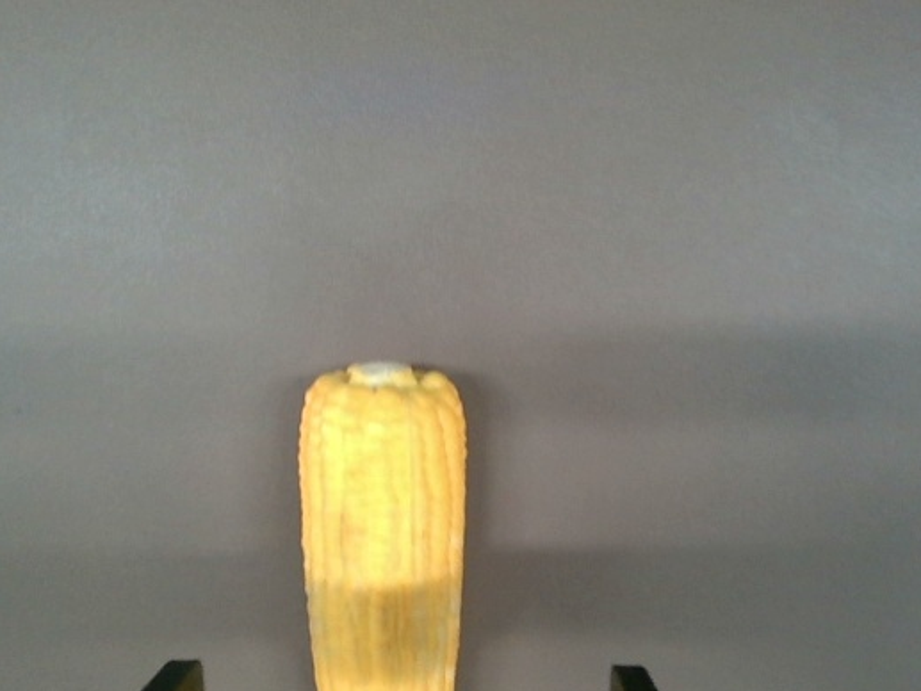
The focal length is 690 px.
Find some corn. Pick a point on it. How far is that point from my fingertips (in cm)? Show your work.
Where the fingertips would meet: at (413, 681), depth ≈ 16.4 cm
Corn: at (380, 426), depth ≈ 19.6 cm
Ahead = object depth - fingertip depth = 19.6 - 16.4 = 3.2 cm
Right of the fingertips ≈ -1.1 cm
Down from the fingertips ≈ -6.1 cm
Distance = √(ahead² + right² + down²) = √(3.2² + (-1.1)² + (-6.1)²) = 7.0 cm
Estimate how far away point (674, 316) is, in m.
0.226
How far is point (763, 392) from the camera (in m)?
0.231
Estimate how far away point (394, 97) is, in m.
0.213
